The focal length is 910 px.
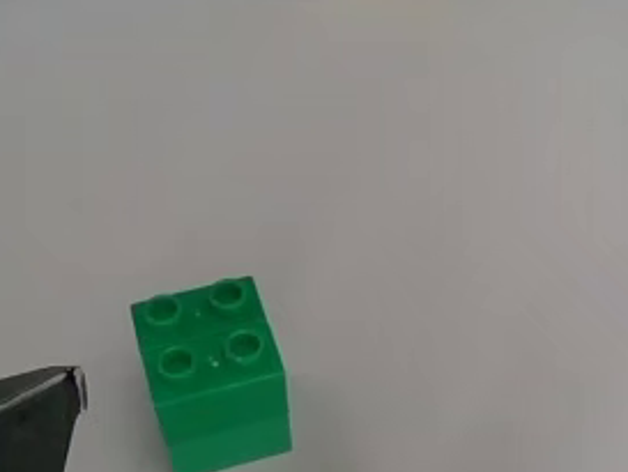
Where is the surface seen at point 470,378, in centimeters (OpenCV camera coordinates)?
(4.1, 3.7, 23.2)

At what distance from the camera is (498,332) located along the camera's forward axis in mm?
242

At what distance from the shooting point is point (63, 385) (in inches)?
3.87

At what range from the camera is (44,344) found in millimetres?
247

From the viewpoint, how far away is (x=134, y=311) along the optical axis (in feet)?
0.653

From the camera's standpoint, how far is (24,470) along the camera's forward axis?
85 millimetres

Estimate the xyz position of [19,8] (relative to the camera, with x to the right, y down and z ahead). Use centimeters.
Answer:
(-11.2, -8.6, 36.0)

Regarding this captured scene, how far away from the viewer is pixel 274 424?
0.206 m

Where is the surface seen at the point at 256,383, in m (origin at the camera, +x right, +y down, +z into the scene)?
(-0.012, 0.031, 0.191)

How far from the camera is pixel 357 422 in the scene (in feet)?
0.739

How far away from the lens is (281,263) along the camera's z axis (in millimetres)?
262

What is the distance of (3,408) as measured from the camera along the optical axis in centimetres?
8.2
